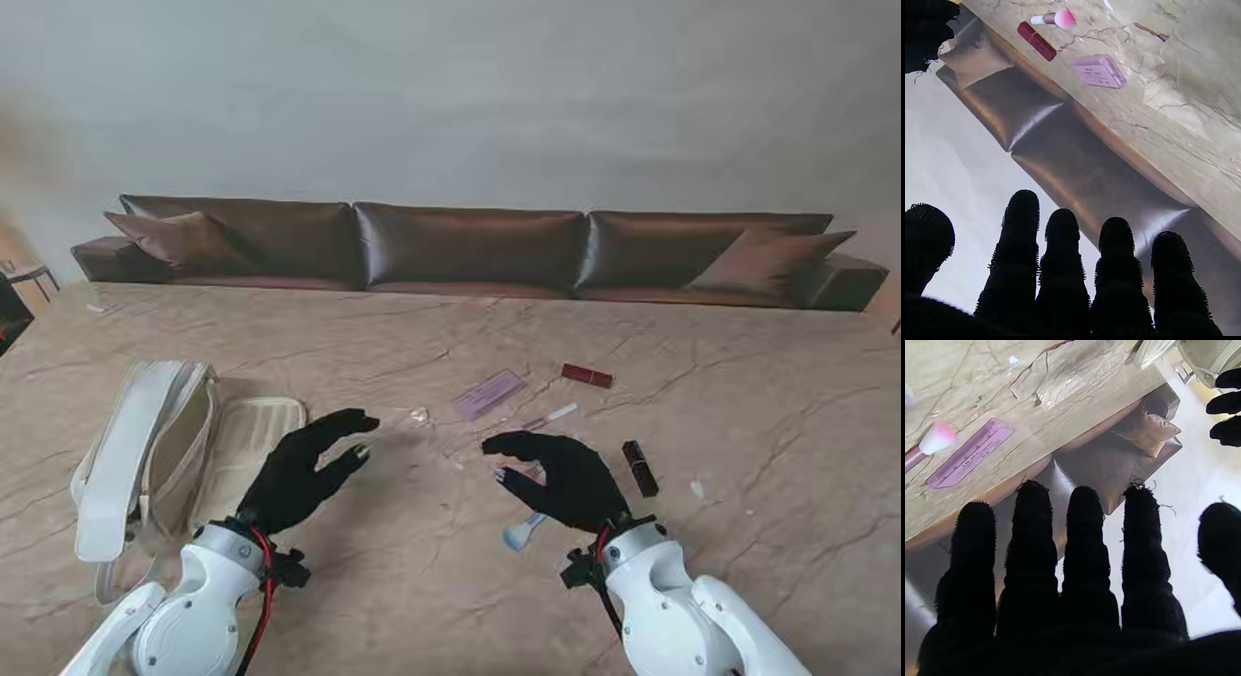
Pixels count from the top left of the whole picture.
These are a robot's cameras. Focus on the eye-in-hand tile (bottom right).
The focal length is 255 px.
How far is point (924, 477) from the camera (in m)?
0.301
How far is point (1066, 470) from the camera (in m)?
0.670
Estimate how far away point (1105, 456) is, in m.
0.738
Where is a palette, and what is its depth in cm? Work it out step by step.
Pixel: (971, 453)
Endpoints: (933, 488), (1005, 422)
Size in pixels = √((1005 - 933)² + (488 - 422)²) = 98 px
Real size ≈ 12.3 cm
Distance from the camera = focal length × real size / size in pixels = 255 × 12.3 / 98 = 32.0 cm
